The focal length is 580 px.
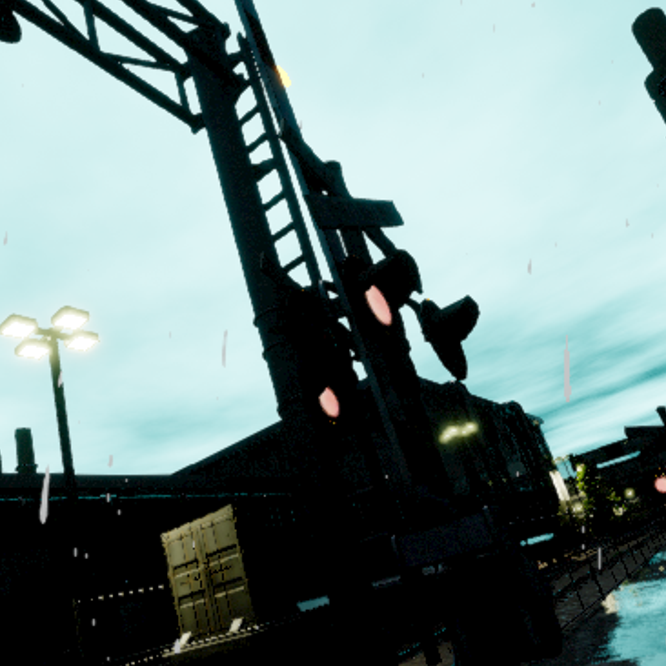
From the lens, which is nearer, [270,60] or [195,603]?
[270,60]

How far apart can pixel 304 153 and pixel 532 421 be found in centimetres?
7375

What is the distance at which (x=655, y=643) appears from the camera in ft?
28.6

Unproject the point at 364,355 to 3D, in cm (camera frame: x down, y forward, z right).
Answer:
(18, 412, 21)

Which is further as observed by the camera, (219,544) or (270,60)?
(219,544)

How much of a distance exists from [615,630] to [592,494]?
214 feet

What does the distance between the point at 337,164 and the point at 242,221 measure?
188 cm

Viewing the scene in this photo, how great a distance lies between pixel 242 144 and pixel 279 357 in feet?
9.49

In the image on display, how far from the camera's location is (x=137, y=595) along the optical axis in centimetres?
2896

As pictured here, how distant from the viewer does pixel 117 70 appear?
22.5ft

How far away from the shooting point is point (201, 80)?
771 cm

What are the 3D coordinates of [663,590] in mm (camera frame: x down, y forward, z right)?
(6111, 13639, 7711)

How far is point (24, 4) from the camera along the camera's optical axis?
5.96 m

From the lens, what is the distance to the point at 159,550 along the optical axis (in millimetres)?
30488

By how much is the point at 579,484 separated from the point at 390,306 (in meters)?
75.1

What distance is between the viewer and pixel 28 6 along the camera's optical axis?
599 cm

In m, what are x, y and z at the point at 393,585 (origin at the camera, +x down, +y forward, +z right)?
(2.48, 5.51, 0.58)

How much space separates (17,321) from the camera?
1389 cm

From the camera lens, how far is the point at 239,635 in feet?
37.7

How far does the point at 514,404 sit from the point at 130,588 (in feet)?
160
